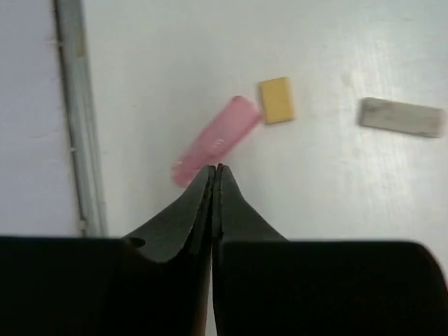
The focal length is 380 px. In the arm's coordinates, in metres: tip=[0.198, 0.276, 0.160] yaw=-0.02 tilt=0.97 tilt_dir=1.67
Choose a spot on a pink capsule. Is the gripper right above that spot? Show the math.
Pink capsule: pixel (214, 142)
Going straight down, the gripper lands at: (254, 168)
Gap right in the picture ≈ -0.029 m
Gap up in the picture ≈ 0.019 m
Picture right, in the arm's axes = (cos(yaw), sin(yaw)) = (cos(-0.02), sin(-0.02)) = (1.000, -0.020)
Picture up, in the arm's axes = (-sin(yaw), cos(yaw)) = (0.020, 1.000)
Move = gap right × picture right + gap up × picture up = -0.029 × (1.000, -0.020) + 0.019 × (0.020, 1.000) = (-0.029, 0.020) m
New position = tip + move = (0.198, 0.276) + (-0.029, 0.020) = (0.169, 0.296) m
Length of the move = √((-0.029)² + 0.020²) = 0.035 m
Lined up (within 0.02 m)? 0.035 ≥ 0.02, so no
